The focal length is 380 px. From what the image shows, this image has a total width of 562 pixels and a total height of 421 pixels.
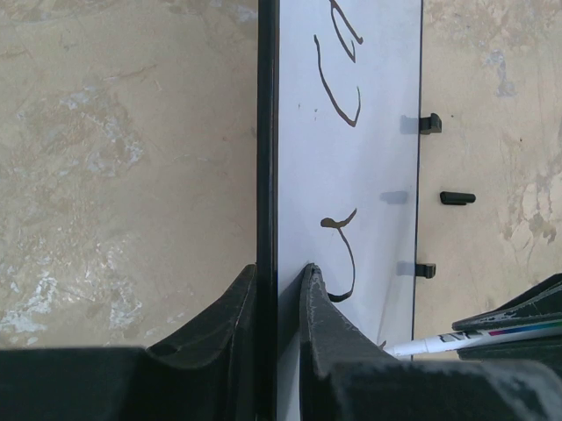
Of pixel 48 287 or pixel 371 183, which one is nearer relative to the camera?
pixel 371 183

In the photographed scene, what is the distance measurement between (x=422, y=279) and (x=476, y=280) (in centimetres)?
7.4

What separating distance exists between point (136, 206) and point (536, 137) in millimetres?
455

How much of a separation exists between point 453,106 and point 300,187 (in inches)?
13.47

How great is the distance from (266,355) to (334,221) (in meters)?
0.071

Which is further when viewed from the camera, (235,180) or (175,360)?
(235,180)

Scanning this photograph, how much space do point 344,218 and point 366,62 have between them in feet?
0.297

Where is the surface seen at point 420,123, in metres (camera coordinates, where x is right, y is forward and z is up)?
(0.139, 0.369, 0.087)

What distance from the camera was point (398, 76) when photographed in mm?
277

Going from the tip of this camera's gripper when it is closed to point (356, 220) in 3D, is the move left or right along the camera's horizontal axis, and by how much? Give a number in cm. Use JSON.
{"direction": "right", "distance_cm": 4.0}

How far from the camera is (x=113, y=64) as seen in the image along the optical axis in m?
0.322

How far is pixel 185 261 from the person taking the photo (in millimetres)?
343

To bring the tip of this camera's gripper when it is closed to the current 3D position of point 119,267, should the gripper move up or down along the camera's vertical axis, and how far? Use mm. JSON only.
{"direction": "down", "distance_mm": 24}

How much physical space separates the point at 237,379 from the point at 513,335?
186 mm

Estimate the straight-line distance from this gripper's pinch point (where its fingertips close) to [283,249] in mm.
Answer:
27

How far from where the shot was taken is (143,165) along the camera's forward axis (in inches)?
13.02

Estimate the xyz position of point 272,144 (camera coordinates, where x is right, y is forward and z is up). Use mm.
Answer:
(-2, 119, 21)

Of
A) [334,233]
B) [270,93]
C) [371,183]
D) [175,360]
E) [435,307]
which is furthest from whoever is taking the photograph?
[435,307]

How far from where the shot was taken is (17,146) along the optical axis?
1.009 feet

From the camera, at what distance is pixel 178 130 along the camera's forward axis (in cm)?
33.7

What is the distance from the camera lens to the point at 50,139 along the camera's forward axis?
31.3cm

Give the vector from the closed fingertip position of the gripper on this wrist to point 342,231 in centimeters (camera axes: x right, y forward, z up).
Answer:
(2.9, 3.1, 1.5)

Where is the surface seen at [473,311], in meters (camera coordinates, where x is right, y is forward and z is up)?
(0.226, 0.426, -0.119)

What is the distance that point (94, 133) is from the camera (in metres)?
0.320

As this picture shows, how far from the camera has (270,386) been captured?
0.382ft

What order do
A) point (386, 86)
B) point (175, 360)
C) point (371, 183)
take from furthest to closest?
point (386, 86) → point (371, 183) → point (175, 360)

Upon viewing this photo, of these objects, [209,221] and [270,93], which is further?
[209,221]
